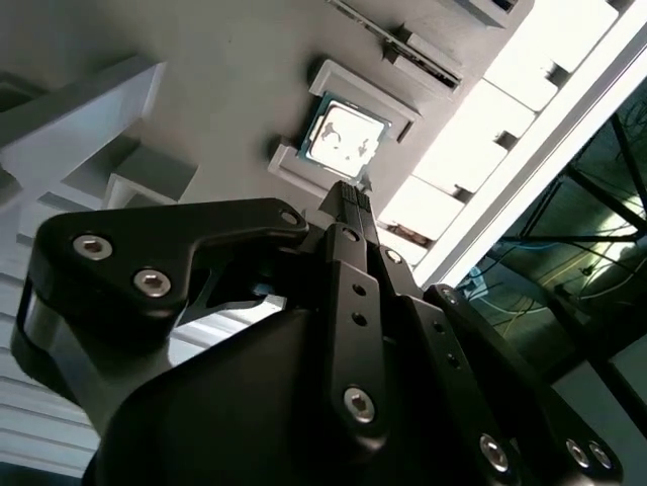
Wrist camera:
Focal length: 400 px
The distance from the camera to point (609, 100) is 21.7 cm.
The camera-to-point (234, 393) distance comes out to 6.4 cm.
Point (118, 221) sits 8.2 cm from the camera.
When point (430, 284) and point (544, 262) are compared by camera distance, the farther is point (544, 262).
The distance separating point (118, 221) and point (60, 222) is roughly 1.0 cm.
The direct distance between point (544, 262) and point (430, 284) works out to 120.6 cm.
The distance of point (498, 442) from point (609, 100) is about 22.4 cm.
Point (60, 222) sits 7.4 cm from the camera.
